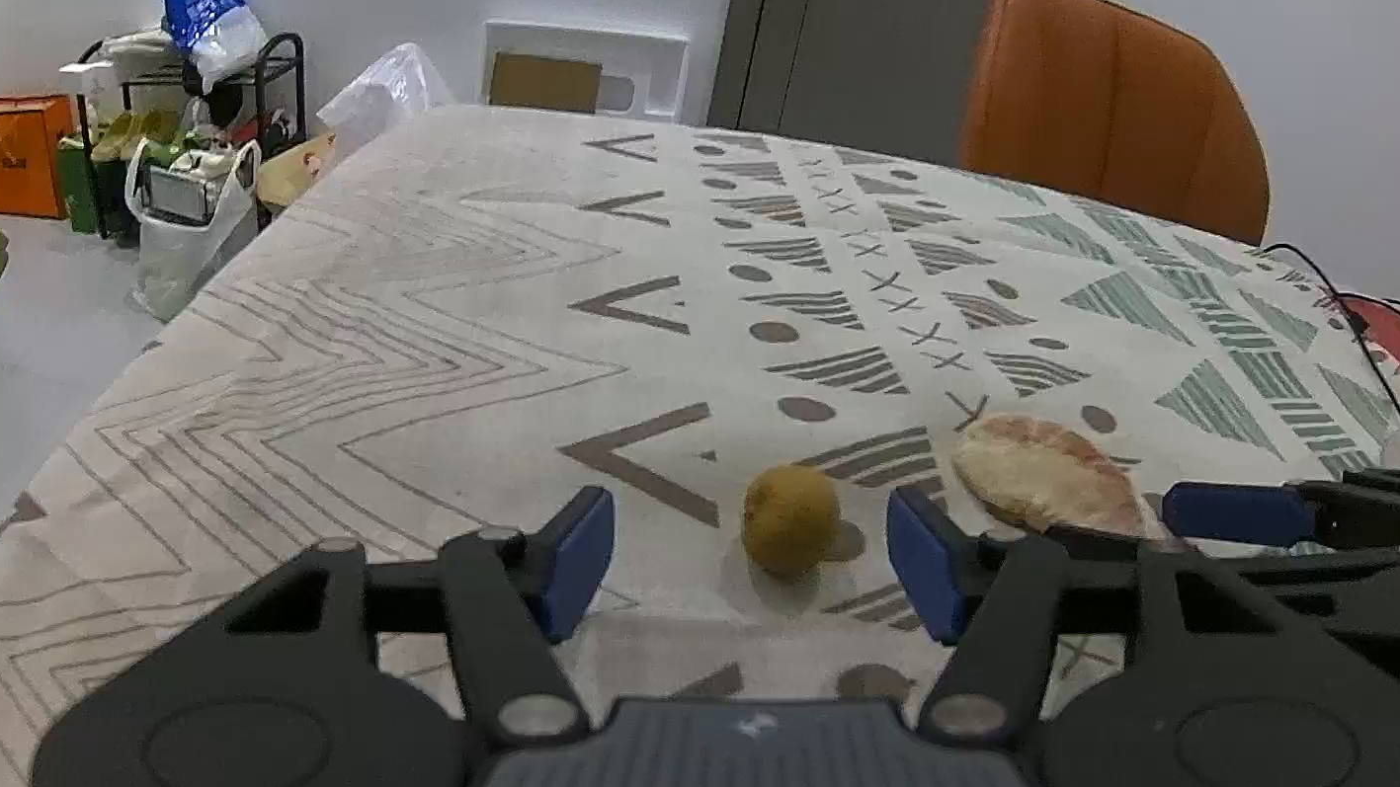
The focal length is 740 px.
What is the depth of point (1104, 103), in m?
0.737
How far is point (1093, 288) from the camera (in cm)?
35.9
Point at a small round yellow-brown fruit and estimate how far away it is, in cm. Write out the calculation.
Pixel: (791, 503)
Edges: (786, 579), (794, 465)
Size in the image = √((794 - 786)² + (579 - 465)²) = 114 px
True size ≈ 2.9 cm
Depth = focal length · true size / size in the image = 740 · 2.9 / 114 = 18.8 cm
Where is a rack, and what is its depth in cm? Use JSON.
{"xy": [270, 65], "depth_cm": 132.1}
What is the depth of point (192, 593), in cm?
12.6
